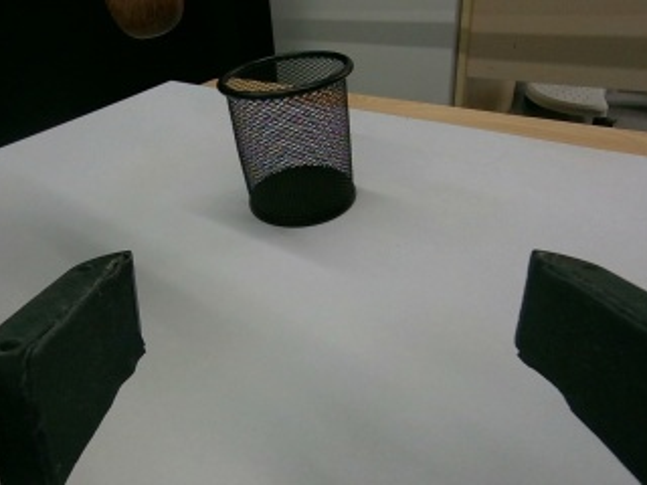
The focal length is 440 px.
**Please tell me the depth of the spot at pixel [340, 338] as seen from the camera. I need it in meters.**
Somewhere near 0.229 m.

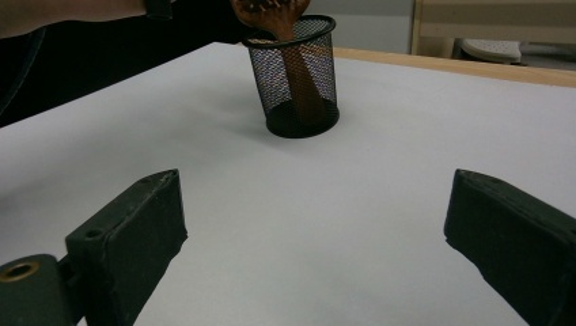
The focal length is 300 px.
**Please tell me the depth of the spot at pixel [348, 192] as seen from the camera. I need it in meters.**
Somewhere near 0.235 m.

